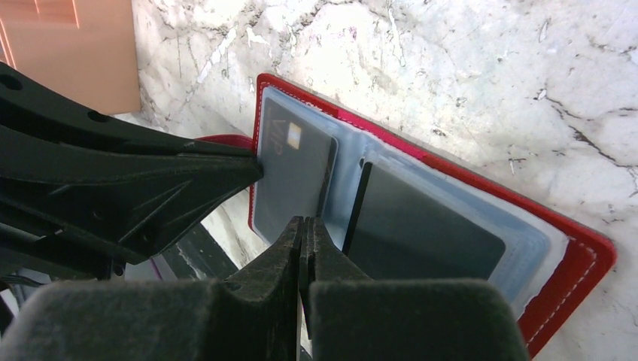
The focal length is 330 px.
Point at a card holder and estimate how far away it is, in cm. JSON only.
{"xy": [411, 210], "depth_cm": 11.9}
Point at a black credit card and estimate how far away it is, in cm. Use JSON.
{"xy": [413, 240], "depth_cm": 12.0}
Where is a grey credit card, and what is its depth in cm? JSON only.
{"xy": [298, 148], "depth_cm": 15.9}
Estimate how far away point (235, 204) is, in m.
0.24
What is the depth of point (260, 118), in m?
0.18
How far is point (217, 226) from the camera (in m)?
0.27
